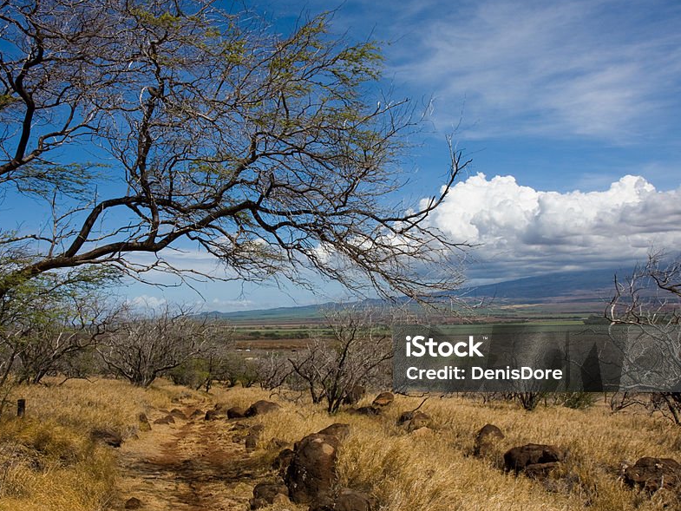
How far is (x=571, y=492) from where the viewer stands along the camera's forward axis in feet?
31.9

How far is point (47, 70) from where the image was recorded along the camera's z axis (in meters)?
9.20

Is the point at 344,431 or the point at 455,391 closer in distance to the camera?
the point at 344,431

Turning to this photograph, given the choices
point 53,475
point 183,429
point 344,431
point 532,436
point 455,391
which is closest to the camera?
point 53,475

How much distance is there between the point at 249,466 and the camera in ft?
35.9

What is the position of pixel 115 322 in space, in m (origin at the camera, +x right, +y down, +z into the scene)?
(-6.02, 1.79, 13.52)

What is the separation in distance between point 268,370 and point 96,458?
23481 millimetres

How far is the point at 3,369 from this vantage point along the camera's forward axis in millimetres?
10077

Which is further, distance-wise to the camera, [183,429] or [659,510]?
[183,429]

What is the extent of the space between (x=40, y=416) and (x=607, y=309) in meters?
12.1

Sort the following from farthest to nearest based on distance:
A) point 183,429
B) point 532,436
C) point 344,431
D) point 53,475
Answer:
point 183,429, point 532,436, point 344,431, point 53,475

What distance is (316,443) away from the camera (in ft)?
28.0

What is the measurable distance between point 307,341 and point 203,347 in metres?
12.8

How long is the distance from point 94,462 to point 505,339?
91.9 feet

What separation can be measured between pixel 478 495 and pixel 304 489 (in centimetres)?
257

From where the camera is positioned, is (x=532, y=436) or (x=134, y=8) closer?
(x=134, y=8)

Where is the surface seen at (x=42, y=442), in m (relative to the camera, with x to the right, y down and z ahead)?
(-5.36, 3.37, 8.97)

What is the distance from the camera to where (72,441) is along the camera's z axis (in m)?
9.68

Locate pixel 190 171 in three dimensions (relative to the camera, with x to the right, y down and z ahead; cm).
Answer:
(-263, -147, 893)

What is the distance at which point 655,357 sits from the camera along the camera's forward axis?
12.3 metres

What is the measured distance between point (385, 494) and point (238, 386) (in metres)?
34.1

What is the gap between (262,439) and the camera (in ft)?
40.9

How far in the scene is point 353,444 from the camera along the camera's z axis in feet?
30.0
